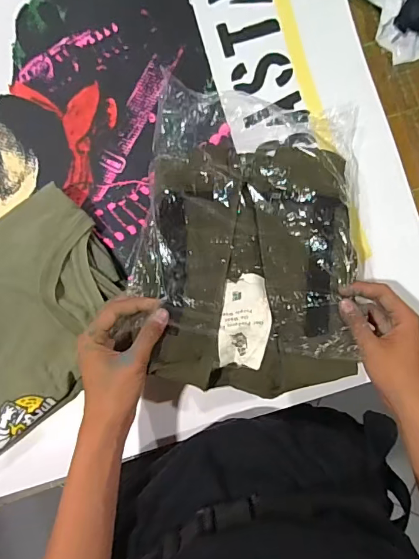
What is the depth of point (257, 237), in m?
0.476
